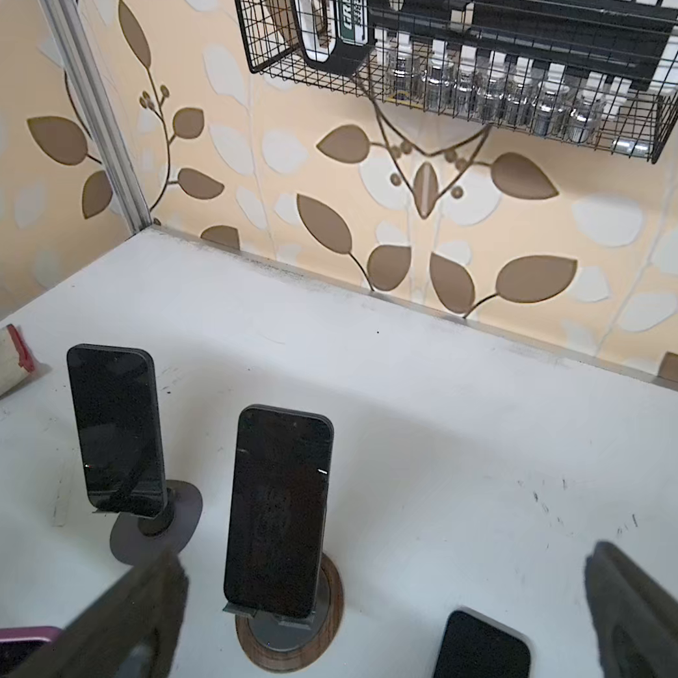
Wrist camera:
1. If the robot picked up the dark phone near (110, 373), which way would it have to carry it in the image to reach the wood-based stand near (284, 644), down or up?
down
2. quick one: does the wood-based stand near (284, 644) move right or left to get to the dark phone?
left
